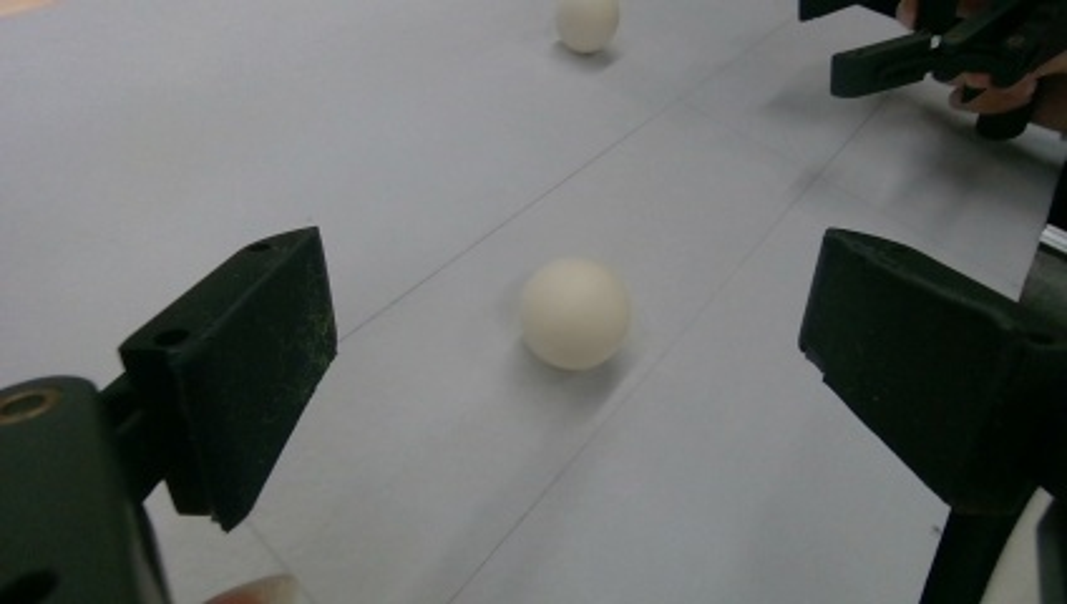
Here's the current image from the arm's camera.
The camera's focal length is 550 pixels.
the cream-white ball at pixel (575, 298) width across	3.8 centimeters.
